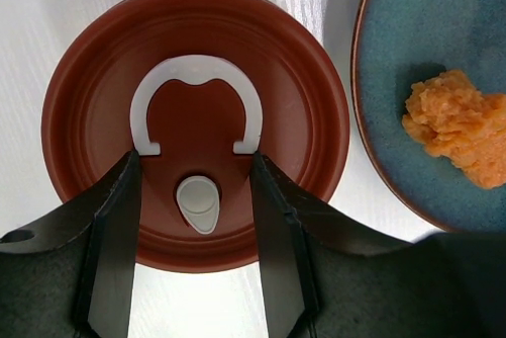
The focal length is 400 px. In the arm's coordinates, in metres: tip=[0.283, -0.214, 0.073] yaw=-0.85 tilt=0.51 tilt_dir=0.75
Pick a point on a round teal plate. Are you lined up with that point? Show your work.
Round teal plate: pixel (444, 3)
Spot straight below the gripper: (200, 165)
Offset right in the picture: about 0.108 m
Offset up in the picture: about 0.057 m
Picture right, in the arm's axes = (cos(yaw), sin(yaw)) = (cos(-0.85), sin(-0.85)) = (0.660, -0.751)
Picture up, in the arm's axes = (-sin(yaw), cos(yaw)) = (0.751, 0.660)
Move = offset right * picture right + offset up * picture up = 0.108 * (0.660, -0.751) + 0.057 * (0.751, 0.660) = (0.114, -0.043) m
Target = tip + move = (0.283, -0.214) + (0.114, -0.043) = (0.397, -0.257) m
Distance to move = sqrt(0.114^2 + (-0.043)^2) = 0.122 m
Lined up (within 0.02 m)? 0.122 >= 0.02, so no
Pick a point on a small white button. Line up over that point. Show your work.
Small white button: pixel (198, 196)
Spot straight below the gripper: (200, 165)
Offset right in the picture: about -0.001 m
Offset up in the picture: about -0.011 m
Picture right, in the arm's axes = (cos(yaw), sin(yaw)) = (cos(-0.85), sin(-0.85)) = (0.660, -0.751)
Picture up, in the arm's axes = (-sin(yaw), cos(yaw)) = (0.751, 0.660)
Move = offset right * picture right + offset up * picture up = -0.001 * (0.660, -0.751) + (-0.011) * (0.751, 0.660) = (-0.009, -0.007) m
Target = tip + move = (0.283, -0.214) + (-0.009, -0.007) = (0.274, -0.221) m
Distance to move = sqrt((-0.009)^2 + (-0.007)^2) = 0.011 m
Lined up before moving (within 0.02 m)? 0.011 < 0.02, so yes
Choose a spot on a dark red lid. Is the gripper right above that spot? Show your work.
Dark red lid: pixel (180, 18)
Spot straight below the gripper: (200, 165)
Offset right in the picture: about -0.008 m
Offset up in the picture: about 0.053 m
Picture right, in the arm's axes = (cos(yaw), sin(yaw)) = (cos(-0.85), sin(-0.85)) = (0.660, -0.751)
Picture up, in the arm's axes = (-sin(yaw), cos(yaw)) = (0.751, 0.660)
Move = offset right * picture right + offset up * picture up = -0.008 * (0.660, -0.751) + 0.053 * (0.751, 0.660) = (0.035, 0.041) m
Target = tip + move = (0.283, -0.214) + (0.035, 0.041) = (0.318, -0.173) m
Distance to move = sqrt(0.035^2 + 0.041^2) = 0.054 m
Lined up (within 0.02 m)? 0.054 >= 0.02, so no
